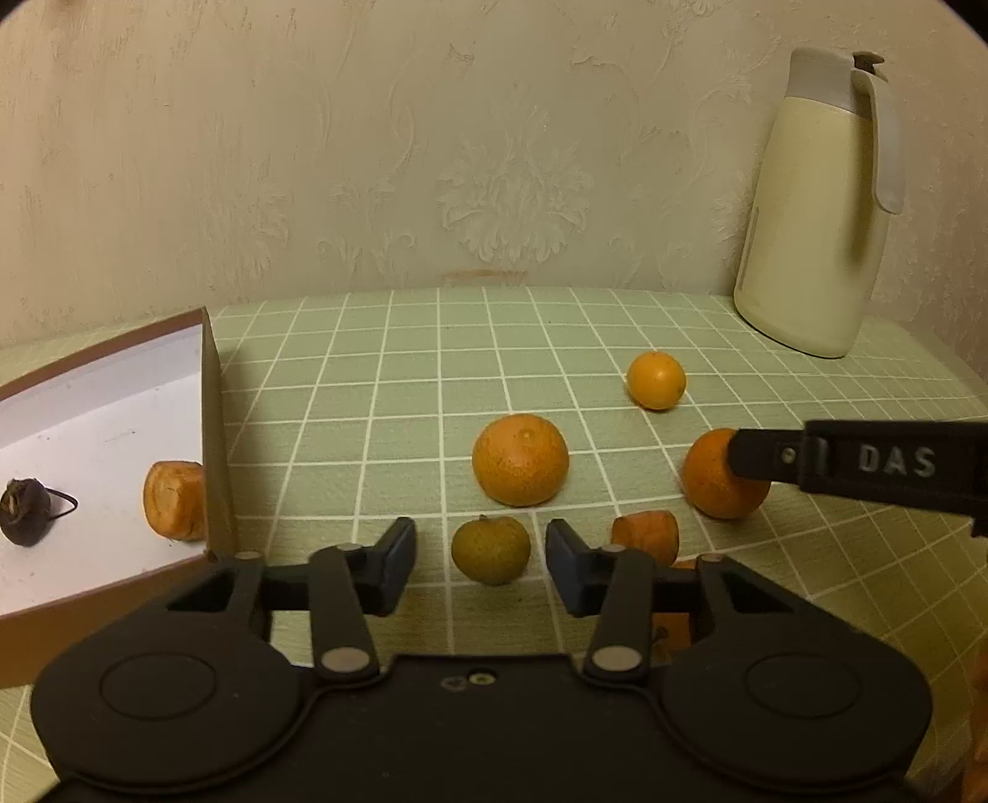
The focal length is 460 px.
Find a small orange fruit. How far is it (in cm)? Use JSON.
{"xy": [519, 453], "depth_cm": 17.8}
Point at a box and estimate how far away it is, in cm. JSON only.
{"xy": [131, 403], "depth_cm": 24.3}
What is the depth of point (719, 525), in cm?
18.5
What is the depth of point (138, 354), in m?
0.24
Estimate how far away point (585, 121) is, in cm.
32.3
